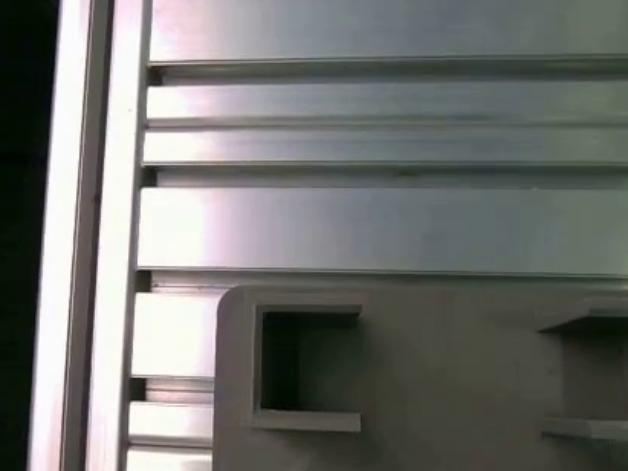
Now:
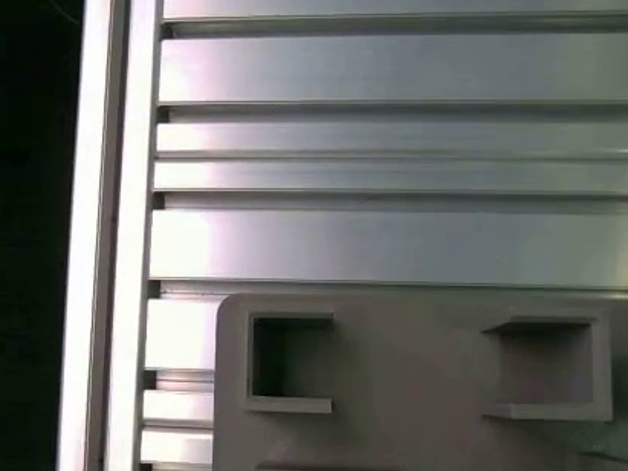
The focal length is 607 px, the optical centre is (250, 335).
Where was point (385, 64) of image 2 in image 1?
[418, 14]
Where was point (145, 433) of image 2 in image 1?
[132, 453]
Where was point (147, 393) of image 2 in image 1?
[134, 405]
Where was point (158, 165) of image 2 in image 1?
[148, 136]
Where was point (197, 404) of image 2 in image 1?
[195, 418]
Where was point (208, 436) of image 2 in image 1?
[207, 457]
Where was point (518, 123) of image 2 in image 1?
[578, 81]
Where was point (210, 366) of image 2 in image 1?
[209, 372]
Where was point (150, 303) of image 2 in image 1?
[138, 298]
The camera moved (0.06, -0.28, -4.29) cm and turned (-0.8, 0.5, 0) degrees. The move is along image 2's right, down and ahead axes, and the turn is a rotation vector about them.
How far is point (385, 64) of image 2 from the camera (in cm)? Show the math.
Same point in image 1: (418, 14)
Lens distortion: small
Corrected for the turn = (418, 14) rotated by (0.8, -0.5, 0) degrees = (414, 4)
Parallax in y = 4 − 64 = -60 px
Pixels from centre = 4 − 335 = -331 px
Depth = (focal length × move down − pixels from centre × move ahead) ÷ parallax = (607 × (-0.28) − (-331) × (-4.29)) ÷ (-60) = (-169.96 − 1419.99) ÷ (-60) = -1589.95 ÷ (-60) = 26.5 cm
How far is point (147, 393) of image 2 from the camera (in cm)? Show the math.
Same point in image 1: (134, 405)
Lens distortion: small
Corrected for the turn = (134, 405) rotated by (0.8, -0.5, 0) degrees = (129, 397)
Parallax in x = 129 − 147 = -18 px
Pixels from centre = 129 − 250 = -121 px
Depth = (focal length × move right − pixels from centre × move ahead) ÷ parallax = (607 × 0.06 − (-121) × (-4.29)) ÷ (-18) = (36.42 − 519.09) ÷ (-18) = -482.67 ÷ (-18) = 26.8 cm
